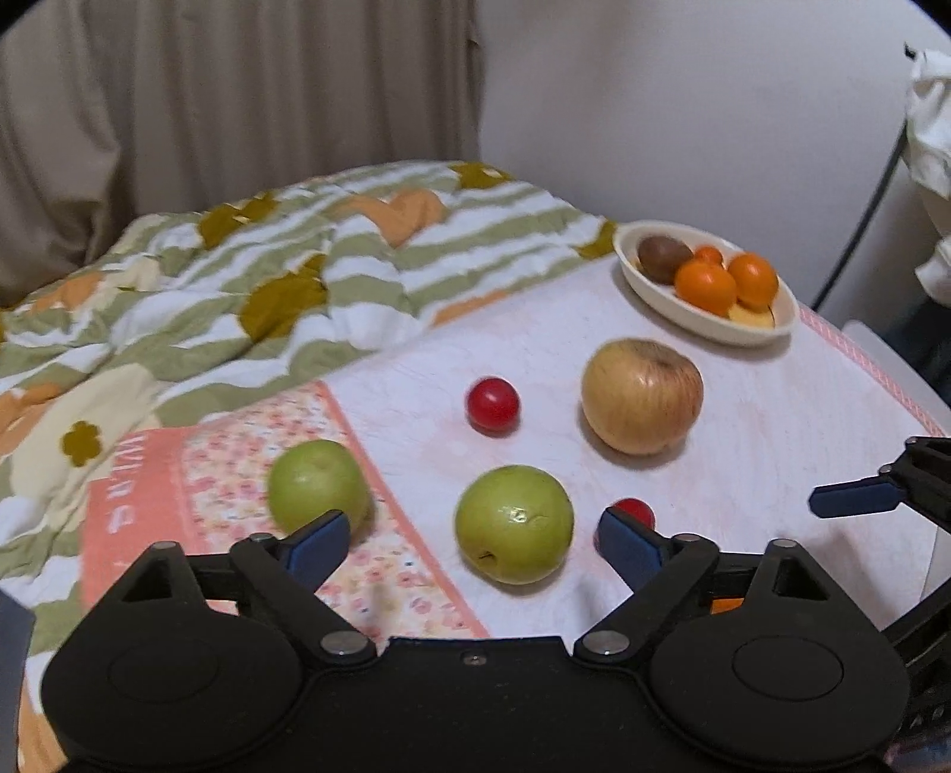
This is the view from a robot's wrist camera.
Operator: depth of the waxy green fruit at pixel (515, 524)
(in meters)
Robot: 0.177 meters.
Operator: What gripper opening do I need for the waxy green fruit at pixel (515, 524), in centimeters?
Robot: 5.2 centimeters.
